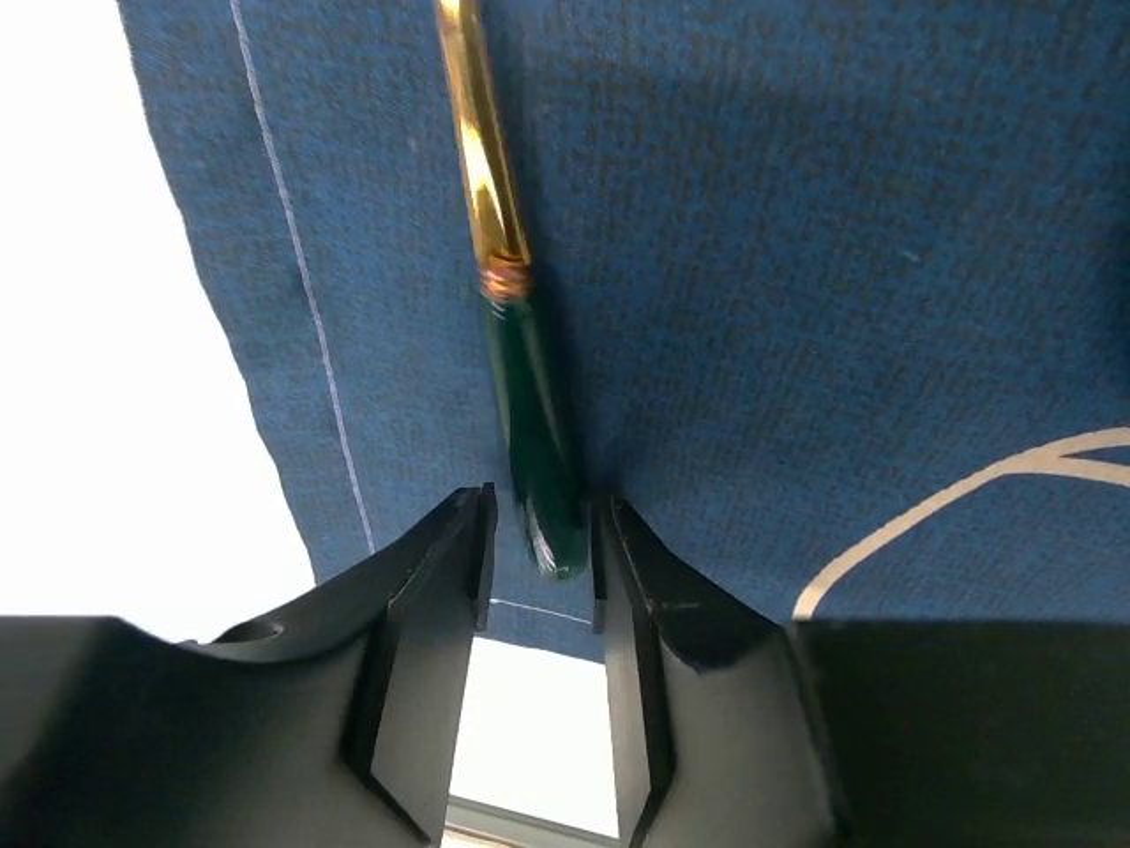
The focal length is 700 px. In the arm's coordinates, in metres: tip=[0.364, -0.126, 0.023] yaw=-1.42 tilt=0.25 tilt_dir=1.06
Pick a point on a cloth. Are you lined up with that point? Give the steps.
Cloth: at (830, 228)
Where the gripper would land: (539, 500)
Error right in the image ≈ 0.045 m
Error up in the image ≈ 0.067 m
Image right, in the arm's axes = (cos(yaw), sin(yaw)) = (cos(-1.42), sin(-1.42)) = (0.150, -0.989)
Image up, in the arm's axes = (-sin(yaw), cos(yaw)) = (0.989, 0.150)
Move = error right × image right + error up × image up = 0.045 × (0.150, -0.989) + 0.067 × (0.989, 0.150) = (0.073, -0.034) m
Goal = tip + move = (0.364, -0.126) + (0.073, -0.034) = (0.437, -0.160) m
Distance to move = √(0.073² + (-0.034)²) = 0.081 m
Lined up (within 0.02 m)? 0.081 ≥ 0.02, so no
